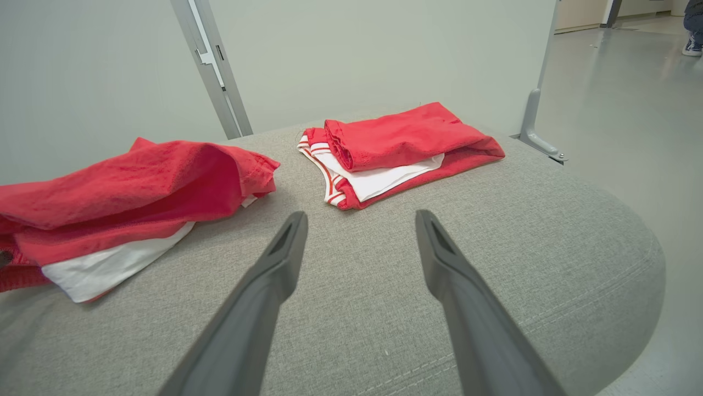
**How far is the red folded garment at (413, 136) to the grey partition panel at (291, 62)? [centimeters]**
54.8

